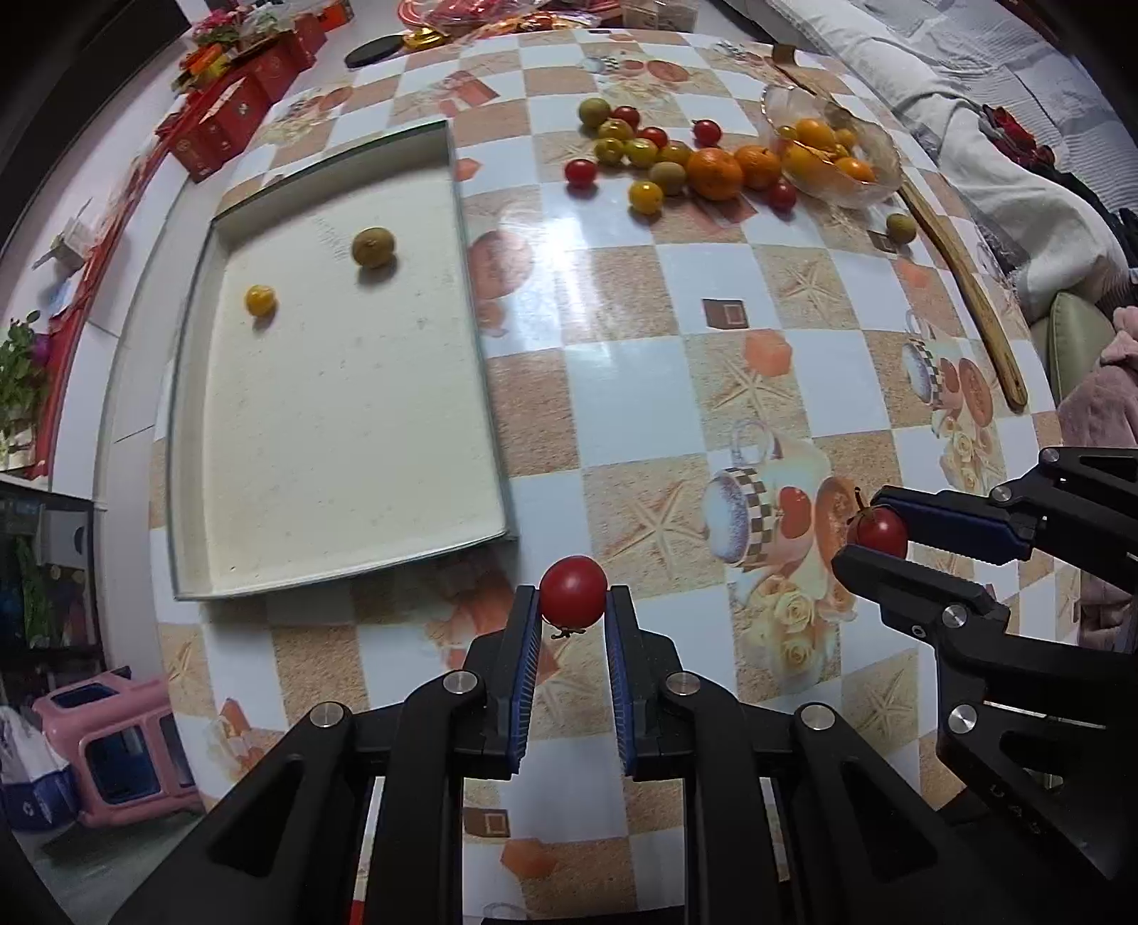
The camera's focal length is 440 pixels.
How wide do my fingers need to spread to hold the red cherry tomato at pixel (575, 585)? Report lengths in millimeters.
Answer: The red cherry tomato at pixel (575, 585): about 18 mm.
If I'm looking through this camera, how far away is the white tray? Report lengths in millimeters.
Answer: The camera is 217 mm from the white tray.
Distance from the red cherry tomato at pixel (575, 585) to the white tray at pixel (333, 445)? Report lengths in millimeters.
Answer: Estimated: 173 mm.
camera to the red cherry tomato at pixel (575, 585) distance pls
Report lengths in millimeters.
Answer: About 118 mm from the camera.
